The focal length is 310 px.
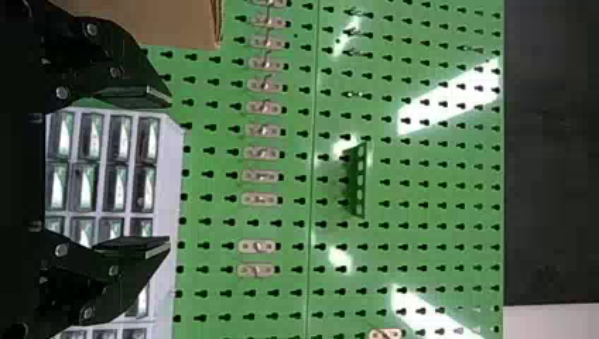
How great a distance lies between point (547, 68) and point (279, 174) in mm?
951

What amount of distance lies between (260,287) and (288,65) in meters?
0.552

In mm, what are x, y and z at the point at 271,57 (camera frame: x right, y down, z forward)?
(-73, -290, 766)

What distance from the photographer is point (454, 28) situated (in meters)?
0.855

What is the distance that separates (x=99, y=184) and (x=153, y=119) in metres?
0.143

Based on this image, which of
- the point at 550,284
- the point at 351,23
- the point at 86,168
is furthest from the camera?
the point at 550,284

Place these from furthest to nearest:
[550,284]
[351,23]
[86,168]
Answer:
[550,284]
[351,23]
[86,168]

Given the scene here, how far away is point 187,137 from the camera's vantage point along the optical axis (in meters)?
0.720

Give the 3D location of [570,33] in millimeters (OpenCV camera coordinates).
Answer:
(893, -463, 1002)

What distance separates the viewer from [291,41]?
77.6cm

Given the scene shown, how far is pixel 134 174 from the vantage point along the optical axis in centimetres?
53.4

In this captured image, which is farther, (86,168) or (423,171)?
(423,171)

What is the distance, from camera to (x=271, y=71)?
0.764 meters

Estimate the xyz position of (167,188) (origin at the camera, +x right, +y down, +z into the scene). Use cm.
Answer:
(-26.5, 3.2, 60.4)

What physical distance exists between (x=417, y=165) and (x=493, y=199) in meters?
0.247

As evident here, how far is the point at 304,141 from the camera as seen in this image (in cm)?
76.6

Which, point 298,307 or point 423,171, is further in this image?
point 423,171

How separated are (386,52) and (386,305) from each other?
2.181 ft

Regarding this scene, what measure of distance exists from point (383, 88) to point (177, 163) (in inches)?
21.65

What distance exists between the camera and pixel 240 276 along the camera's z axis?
2.362ft

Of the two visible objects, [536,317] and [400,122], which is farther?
[536,317]

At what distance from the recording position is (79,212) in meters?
0.510

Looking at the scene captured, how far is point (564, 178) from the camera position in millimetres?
982
